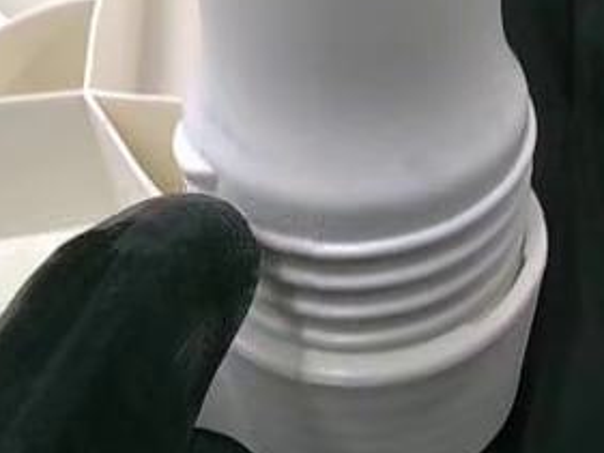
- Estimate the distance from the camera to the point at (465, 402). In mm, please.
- 127 mm
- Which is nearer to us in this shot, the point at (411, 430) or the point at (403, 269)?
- The point at (403, 269)
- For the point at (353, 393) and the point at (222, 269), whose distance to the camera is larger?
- The point at (353, 393)
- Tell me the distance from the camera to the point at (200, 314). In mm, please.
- 84 mm
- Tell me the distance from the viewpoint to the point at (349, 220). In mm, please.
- 102 mm
